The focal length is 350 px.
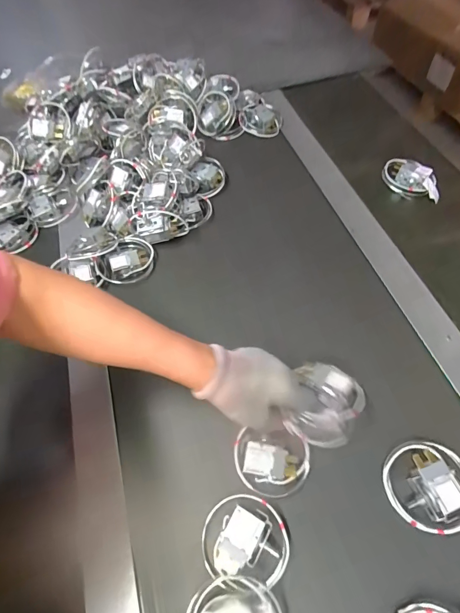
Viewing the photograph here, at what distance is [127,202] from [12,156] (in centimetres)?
24.0

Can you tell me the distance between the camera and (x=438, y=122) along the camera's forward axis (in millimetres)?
1792

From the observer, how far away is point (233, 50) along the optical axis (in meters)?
0.867

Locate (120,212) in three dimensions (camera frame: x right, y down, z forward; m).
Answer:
(-0.174, -0.149, 0.556)

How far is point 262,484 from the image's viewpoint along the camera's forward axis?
0.371 m

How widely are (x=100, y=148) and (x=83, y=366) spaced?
430mm

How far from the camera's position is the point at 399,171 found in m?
0.577

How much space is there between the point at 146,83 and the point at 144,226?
0.352m

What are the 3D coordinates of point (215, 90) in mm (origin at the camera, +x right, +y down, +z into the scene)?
(-29, -421, 681)

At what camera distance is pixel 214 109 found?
65.9cm

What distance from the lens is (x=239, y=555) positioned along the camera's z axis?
325 mm

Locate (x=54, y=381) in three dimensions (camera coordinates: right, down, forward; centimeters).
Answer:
(-24.0, 10.2, 47.7)

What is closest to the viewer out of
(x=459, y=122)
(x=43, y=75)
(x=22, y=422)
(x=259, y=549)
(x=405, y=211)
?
(x=259, y=549)

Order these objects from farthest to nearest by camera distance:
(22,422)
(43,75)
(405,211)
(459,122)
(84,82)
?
(459,122) → (43,75) → (84,82) → (405,211) → (22,422)

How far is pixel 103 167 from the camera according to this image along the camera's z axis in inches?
22.24

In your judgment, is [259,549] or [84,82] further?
[84,82]

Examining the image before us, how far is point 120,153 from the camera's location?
575 millimetres

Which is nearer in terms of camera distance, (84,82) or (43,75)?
(84,82)

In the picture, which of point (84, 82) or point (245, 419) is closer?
point (245, 419)

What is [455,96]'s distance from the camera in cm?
168.2

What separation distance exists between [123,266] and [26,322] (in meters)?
0.229

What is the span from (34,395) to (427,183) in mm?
663

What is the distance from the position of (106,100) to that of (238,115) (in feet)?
0.808
